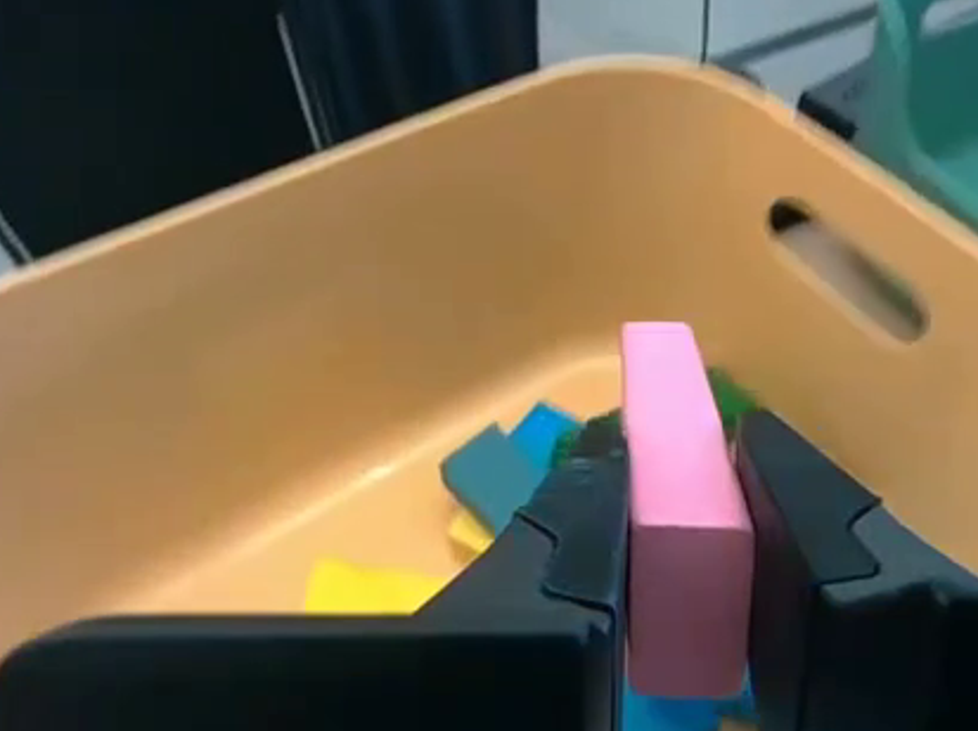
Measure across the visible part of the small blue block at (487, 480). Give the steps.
Real size ~ 2.5 cm
Endpoints: (465, 504), (517, 449)
Size in pixels = sqrt((517 - 465)**2 + (504 - 449)**2) = 76 px
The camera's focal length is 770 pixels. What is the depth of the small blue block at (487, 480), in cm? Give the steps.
Depth = focal length * real size / size in pixels = 770 * 2.5 / 76 = 25.3 cm
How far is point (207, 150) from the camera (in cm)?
126.2
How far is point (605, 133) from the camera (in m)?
0.243
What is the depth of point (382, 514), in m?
0.269
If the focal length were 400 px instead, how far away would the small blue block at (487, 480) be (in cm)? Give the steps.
Depth = focal length * real size / size in pixels = 400 * 2.5 / 76 = 13.2 cm
